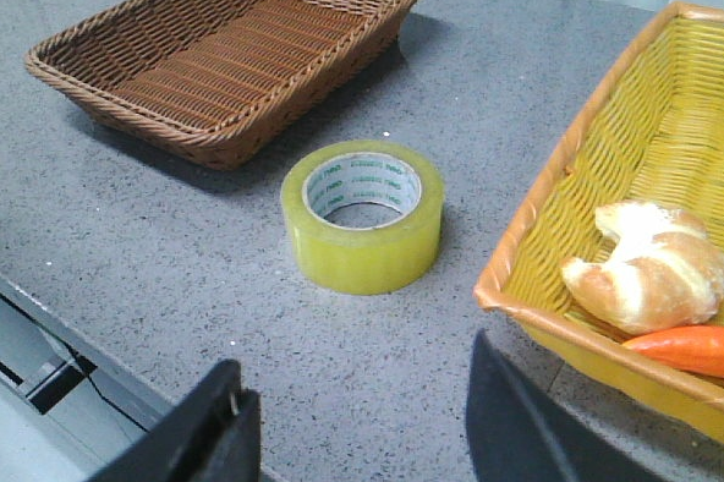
> Is the carrot leftwards compared to the claw? Answer in JSON.
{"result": false}
> How far does the hand need to go straight ahead to be even with the tape, in inches? Roughly is fine. Answer in JSON.
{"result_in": 10}
> Distance between end-effector fingertips and the croissant, in inches? Roughly is fine. Answer in JSON.
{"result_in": 11}
